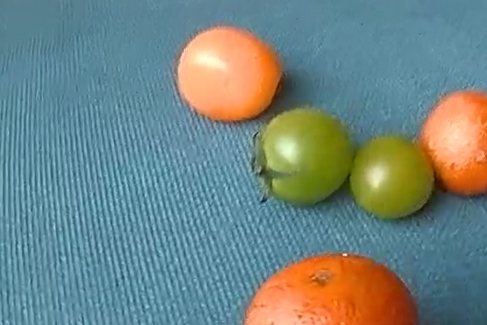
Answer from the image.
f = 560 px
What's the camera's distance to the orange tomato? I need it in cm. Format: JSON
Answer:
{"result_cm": 20.9}
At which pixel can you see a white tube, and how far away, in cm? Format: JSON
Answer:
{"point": null, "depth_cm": null}
